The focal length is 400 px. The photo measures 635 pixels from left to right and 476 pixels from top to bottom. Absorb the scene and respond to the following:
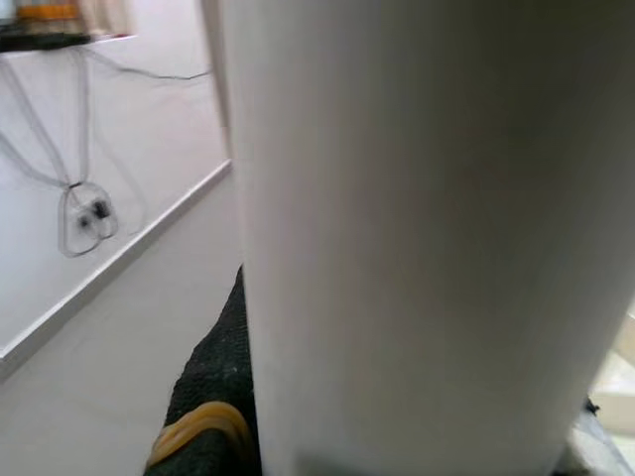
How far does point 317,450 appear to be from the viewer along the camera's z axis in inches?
2.41

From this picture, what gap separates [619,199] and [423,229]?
0.022m

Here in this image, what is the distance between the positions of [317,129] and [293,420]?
4.4 centimetres

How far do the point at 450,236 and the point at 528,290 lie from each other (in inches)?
0.45

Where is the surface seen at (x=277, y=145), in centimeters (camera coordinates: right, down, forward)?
(-0.5, -1.0, 4.8)

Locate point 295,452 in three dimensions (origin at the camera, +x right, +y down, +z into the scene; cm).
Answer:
(-0.4, 3.5, 6.3)

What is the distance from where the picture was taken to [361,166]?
45mm

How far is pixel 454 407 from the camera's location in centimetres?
5.3

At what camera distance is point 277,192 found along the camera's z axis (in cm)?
5.0

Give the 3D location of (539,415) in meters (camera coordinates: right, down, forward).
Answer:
(0.030, 0.025, 0.054)

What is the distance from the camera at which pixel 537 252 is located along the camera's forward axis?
0.045 meters

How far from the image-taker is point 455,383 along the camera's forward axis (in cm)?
5.2

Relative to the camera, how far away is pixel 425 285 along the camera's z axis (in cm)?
4.7

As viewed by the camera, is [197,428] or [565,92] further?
[197,428]

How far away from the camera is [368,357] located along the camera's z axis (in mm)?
53

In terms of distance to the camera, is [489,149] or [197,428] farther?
[197,428]

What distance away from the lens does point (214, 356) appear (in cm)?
7.1

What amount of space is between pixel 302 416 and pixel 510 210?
0.136ft
